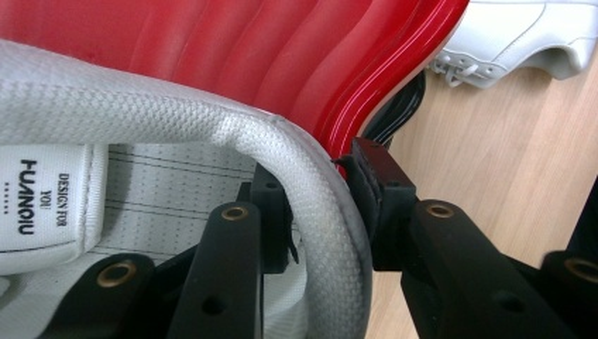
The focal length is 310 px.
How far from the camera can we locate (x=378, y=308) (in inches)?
18.04

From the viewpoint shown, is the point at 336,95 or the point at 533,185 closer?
the point at 336,95

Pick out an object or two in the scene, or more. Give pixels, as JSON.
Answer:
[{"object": "shoe", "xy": [175, 141]}]

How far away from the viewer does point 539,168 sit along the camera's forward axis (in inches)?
15.55

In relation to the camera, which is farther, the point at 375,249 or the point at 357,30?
the point at 357,30

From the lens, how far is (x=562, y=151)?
388mm

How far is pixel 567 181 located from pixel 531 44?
0.185 m

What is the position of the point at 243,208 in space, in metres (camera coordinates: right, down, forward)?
(-0.014, 0.010, 0.079)

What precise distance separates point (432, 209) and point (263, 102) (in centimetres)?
9.5

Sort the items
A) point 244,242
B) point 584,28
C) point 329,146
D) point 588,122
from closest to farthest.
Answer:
point 244,242, point 329,146, point 584,28, point 588,122

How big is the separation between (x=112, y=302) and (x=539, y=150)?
488mm

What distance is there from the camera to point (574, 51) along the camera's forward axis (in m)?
0.326

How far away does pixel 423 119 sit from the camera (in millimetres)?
434

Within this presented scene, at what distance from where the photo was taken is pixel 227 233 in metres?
0.069

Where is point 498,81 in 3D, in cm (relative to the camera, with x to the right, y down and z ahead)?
(26.7, -11.9, 40.7)

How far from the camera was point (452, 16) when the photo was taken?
0.139 meters

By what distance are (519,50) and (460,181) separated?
0.568 ft

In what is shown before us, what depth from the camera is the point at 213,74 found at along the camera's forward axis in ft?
0.473
